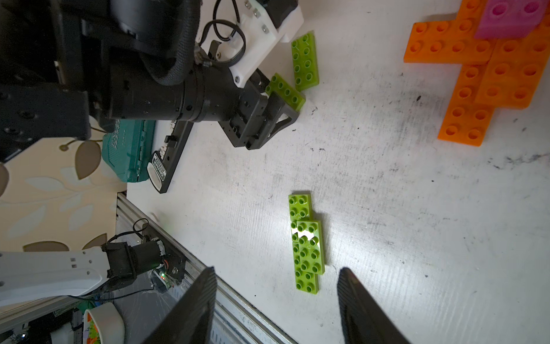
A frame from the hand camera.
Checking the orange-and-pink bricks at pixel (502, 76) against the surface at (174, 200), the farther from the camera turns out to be the surface at (174, 200).
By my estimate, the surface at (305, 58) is 259 millimetres from the camera.
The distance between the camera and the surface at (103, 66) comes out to 138 millimetres.
